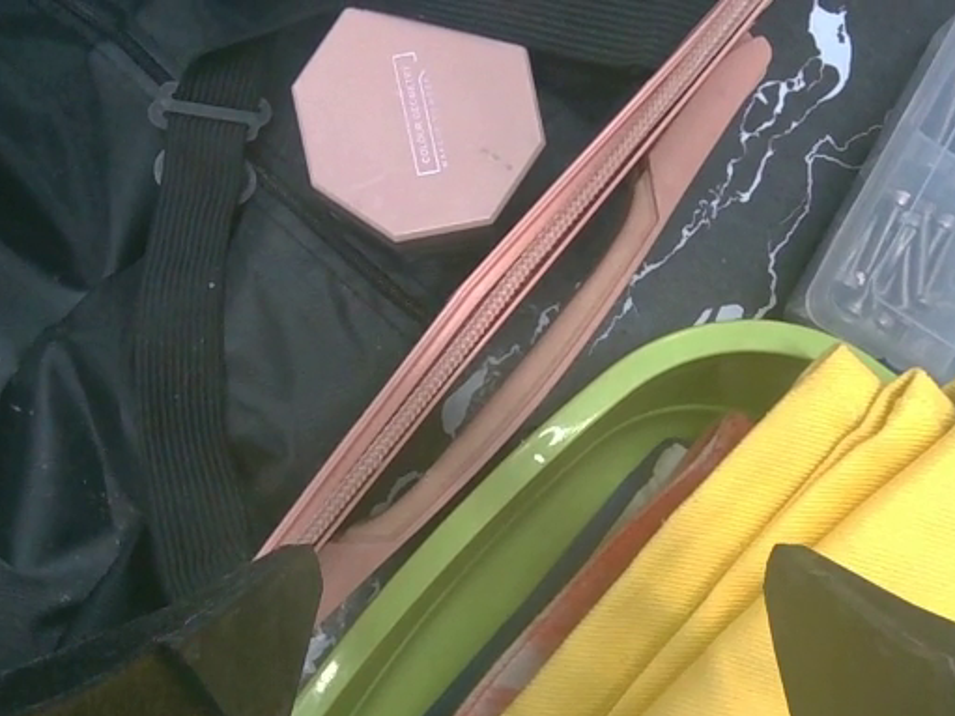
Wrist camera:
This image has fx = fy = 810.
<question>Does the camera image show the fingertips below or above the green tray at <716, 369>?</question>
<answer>Below</answer>
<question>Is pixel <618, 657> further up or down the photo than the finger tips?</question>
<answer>Down</answer>
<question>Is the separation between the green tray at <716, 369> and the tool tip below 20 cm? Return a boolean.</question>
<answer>True</answer>
